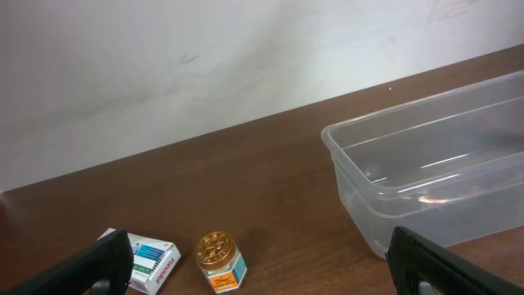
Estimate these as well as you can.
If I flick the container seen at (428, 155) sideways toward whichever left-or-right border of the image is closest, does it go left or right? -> right
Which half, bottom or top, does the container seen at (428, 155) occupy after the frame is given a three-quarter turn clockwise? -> top
